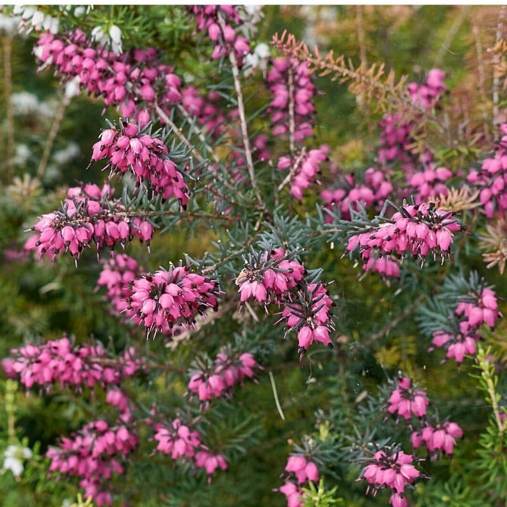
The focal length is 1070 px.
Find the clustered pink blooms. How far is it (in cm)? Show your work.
Location: (68, 365)
Opposite edges: (2, 364), (139, 365)
Size in the image = sqrt((139 - 2)^2 + (365 - 364)^2) = 137 px
Physical size ≈ 4.3 cm
Depth = focal length * physical size / size in the image = 1070 * 4.3 / 137 = 33.6 cm
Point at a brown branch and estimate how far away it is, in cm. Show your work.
Location: (53, 134)
Opposite edges: (38, 179), (66, 94)
Size in the image = sqrt((66 - 38)^2 + (179 - 94)^2) = 89 px
Physical size ≈ 3.9 cm
Depth = focal length * physical size / size in the image = 1070 * 3.9 / 89 = 46.9 cm
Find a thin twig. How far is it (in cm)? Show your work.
Location: (244, 127)
Opposite edges: (231, 51), (260, 205)
Size in the image = sqrt((260 - 231)^2 + (205 - 51)^2) = 157 px
Physical size ≈ 4.9 cm
Depth = focal length * physical size / size in the image = 1070 * 4.9 / 157 = 33.4 cm
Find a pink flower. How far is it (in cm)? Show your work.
Location: (86, 224)
Opposite edges: (27, 241), (147, 221)
Size in the image = sqrt((147 - 27)^2 + (241 - 221)^2) = 122 px
Physical size ≈ 3.3 cm
Depth = focal length * physical size / size in the image = 1070 * 3.3 / 122 = 28.9 cm
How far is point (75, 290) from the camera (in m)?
0.430
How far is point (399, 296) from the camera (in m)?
0.367
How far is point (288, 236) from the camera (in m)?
0.308
